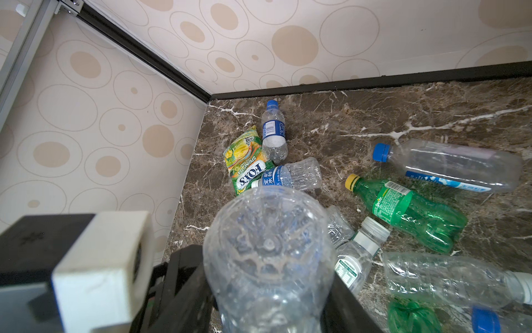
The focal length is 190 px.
Q: A curtain is lowered over the photo from its top edge. Which of the plastic bottle at <460, 167> or the green bottle at <431, 221> gets covered first?
A: The plastic bottle
Q: Picture a shutter sliding down over the image from the top. Which gets covered first: the plastic bottle at <460, 167> or the green bottle at <431, 221>?
A: The plastic bottle
